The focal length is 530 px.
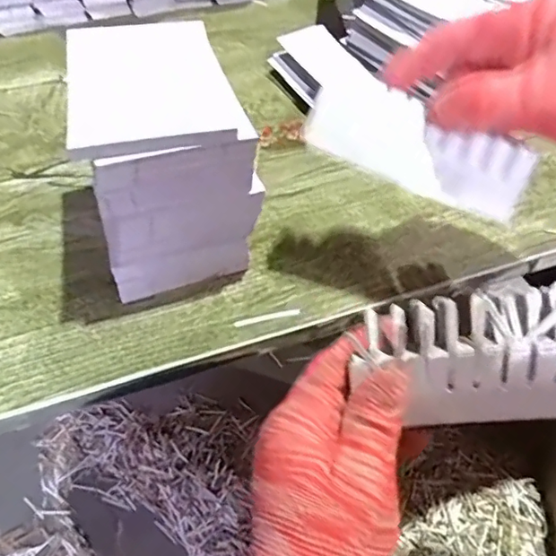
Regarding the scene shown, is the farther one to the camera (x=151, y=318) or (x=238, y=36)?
(x=238, y=36)

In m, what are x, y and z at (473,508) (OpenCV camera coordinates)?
(0.219, 0.257, 0.589)

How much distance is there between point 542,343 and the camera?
0.755 ft

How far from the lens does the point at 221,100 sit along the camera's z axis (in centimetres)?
28.2

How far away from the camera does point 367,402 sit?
23.2 cm

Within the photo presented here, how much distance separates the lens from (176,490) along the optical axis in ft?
2.315

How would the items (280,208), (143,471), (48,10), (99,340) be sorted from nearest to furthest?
1. (99,340)
2. (280,208)
3. (48,10)
4. (143,471)

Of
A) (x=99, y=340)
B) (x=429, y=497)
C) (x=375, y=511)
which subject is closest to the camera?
(x=375, y=511)

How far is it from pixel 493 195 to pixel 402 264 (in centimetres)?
8.3

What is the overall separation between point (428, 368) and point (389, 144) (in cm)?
12.0

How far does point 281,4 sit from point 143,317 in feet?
1.394

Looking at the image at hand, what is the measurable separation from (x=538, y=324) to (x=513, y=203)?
72 mm

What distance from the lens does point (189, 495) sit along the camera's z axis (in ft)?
2.296

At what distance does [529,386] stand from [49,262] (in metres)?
0.282

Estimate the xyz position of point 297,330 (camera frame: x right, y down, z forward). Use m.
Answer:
(0.011, 0.031, 0.310)

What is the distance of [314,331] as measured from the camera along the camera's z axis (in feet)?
1.032

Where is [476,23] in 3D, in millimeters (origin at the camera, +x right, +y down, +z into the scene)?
(99, -126, 262)

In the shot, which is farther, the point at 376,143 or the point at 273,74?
the point at 273,74

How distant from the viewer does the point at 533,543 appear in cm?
57.4

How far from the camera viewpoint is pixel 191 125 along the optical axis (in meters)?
0.261

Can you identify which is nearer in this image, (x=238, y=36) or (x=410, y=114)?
(x=410, y=114)

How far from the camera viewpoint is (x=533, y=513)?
0.599m

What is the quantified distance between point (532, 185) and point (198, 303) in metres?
0.261
